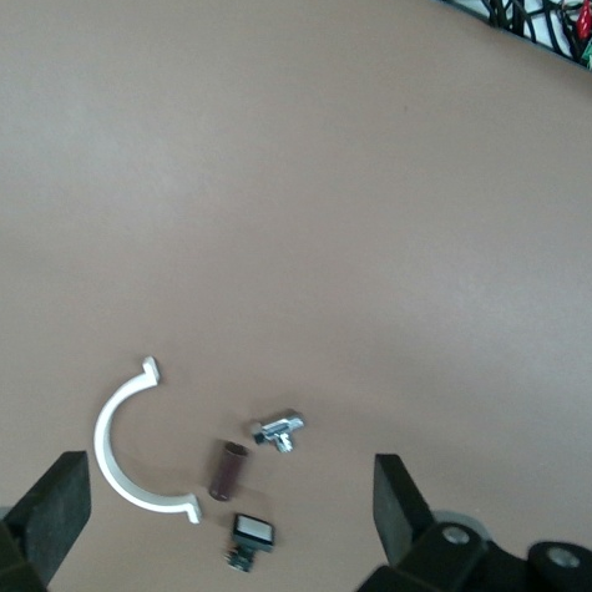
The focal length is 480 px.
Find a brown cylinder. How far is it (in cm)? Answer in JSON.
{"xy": [234, 454], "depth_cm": 55.2}
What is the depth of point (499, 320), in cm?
56.3
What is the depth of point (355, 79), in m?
0.532
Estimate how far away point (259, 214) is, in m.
0.546
